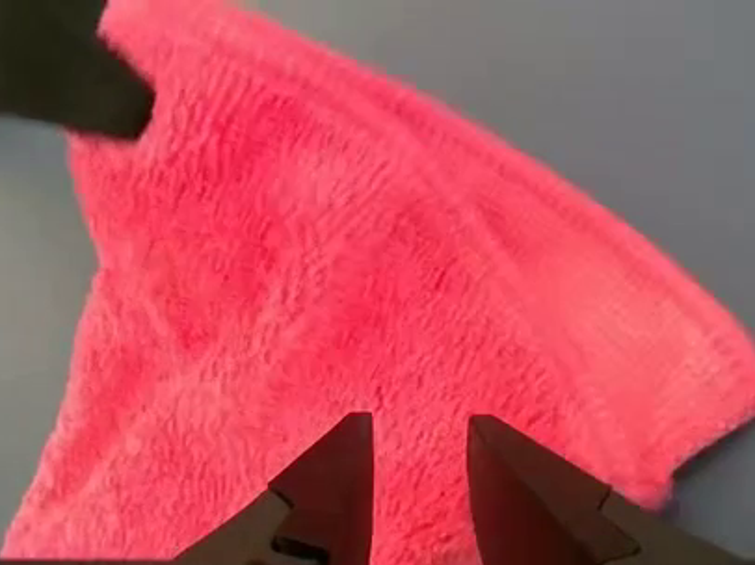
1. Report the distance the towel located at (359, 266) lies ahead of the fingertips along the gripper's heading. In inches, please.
2.1 inches
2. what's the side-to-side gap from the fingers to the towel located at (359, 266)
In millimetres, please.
11 millimetres left
